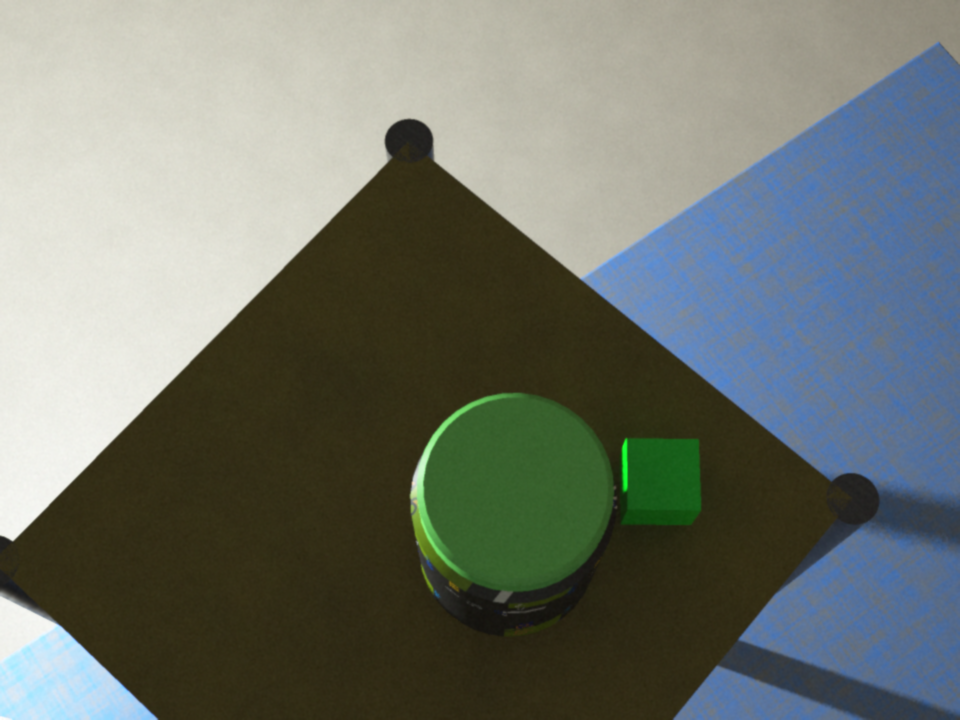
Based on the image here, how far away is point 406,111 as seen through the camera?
1785 millimetres

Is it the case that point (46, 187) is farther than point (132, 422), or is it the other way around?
point (46, 187)

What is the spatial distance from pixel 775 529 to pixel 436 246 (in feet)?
0.57

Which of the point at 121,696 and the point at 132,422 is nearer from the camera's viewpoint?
the point at 132,422

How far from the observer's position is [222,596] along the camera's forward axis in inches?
21.31

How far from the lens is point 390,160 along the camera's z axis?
1.958ft

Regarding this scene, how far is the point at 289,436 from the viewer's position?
1.839 ft

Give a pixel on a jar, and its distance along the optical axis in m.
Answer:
(512, 512), 0.443 m

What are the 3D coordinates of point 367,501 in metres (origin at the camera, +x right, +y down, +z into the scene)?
(-0.043, 0.054, 0.553)

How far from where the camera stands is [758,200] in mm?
1059

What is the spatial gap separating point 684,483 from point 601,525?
93 millimetres

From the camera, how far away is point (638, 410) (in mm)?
564

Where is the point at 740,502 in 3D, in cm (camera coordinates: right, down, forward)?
(9.9, 5.4, 55.3)

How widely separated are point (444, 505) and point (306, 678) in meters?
0.12

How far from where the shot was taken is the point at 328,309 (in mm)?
577

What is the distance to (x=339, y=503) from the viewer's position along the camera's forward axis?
1.812 ft

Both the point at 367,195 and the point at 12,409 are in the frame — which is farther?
the point at 12,409

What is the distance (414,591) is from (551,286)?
133 millimetres
